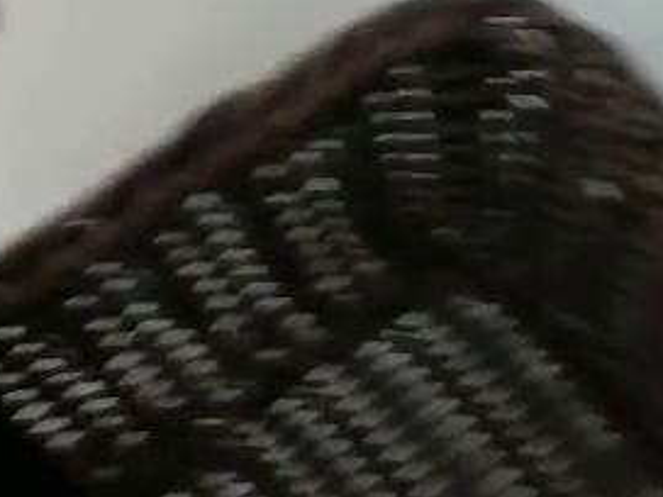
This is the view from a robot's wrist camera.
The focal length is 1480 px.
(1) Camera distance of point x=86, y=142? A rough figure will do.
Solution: 21 inches
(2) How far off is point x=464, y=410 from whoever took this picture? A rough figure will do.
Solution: 16 inches
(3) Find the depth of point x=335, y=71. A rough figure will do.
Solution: 14 inches
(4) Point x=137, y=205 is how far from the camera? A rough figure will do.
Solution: 14 inches
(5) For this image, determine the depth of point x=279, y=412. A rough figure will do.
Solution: 16 inches
